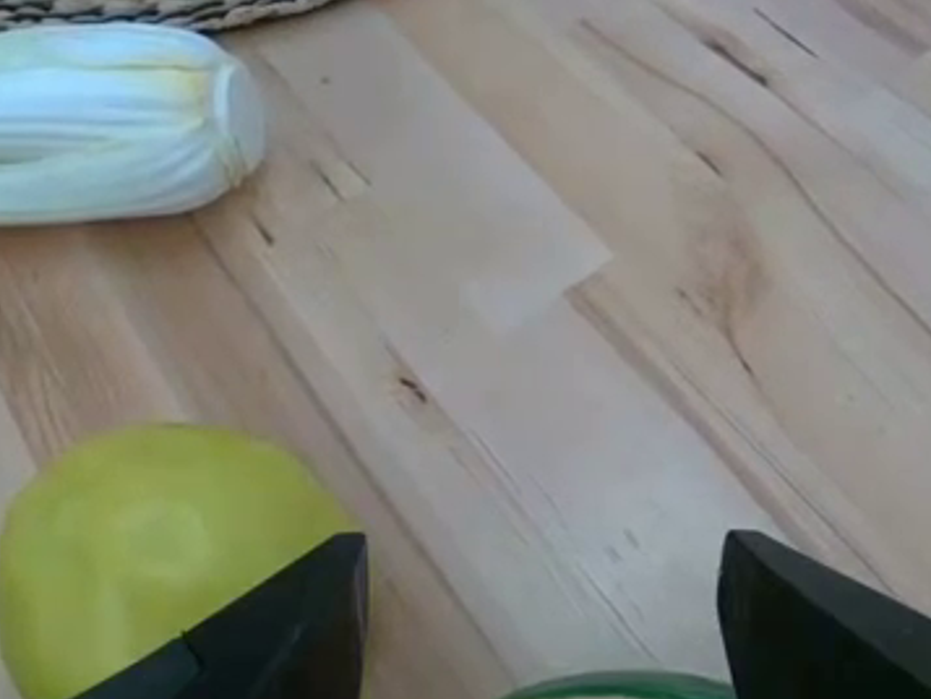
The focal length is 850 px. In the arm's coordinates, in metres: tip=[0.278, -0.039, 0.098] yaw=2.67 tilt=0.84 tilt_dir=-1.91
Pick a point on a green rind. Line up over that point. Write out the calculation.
Green rind: at (611, 687)
Where the gripper would land: (578, 678)
Error right in the image ≈ 0.007 m
Error up in the image ≈ -0.002 m
Image right, in the arm's axes = (cos(yaw), sin(yaw)) = (cos(2.67), sin(2.67)) = (-0.891, 0.454)
Image up, in the arm's axes = (-sin(yaw), cos(yaw)) = (-0.454, -0.891)
Move = error right × image right + error up × image up = 0.007 × (-0.891, 0.454) + (-0.002) × (-0.454, -0.891) = (-0.005, 0.005) m
Target = tip + move = (0.278, -0.039) + (-0.005, 0.005) = (0.273, -0.034) m
Distance to move = √((-0.005)² + 0.005²) = 0.007 m
Lined up before moving (within 0.02 m)? 0.007 < 0.02, so yes
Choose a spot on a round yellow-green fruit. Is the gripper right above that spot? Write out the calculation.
Round yellow-green fruit: at (157, 538)
Where the gripper would land: (578, 678)
Error right in the image ≈ -0.073 m
Error up in the image ≈ 0.019 m
Image right, in the arm's axes = (cos(yaw), sin(yaw)) = (cos(2.67), sin(2.67)) = (-0.891, 0.454)
Image up, in the arm's axes = (-sin(yaw), cos(yaw)) = (-0.454, -0.891)
Move = error right × image right + error up × image up = -0.073 × (-0.891, 0.454) + 0.019 × (-0.454, -0.891) = (0.056, -0.050) m
Target = tip + move = (0.278, -0.039) + (0.056, -0.050) = (0.334, -0.089) m
Distance to move = √(0.056² + (-0.050)²) = 0.075 m
Lined up (within 0.02 m)? 0.075 ≥ 0.02, so no
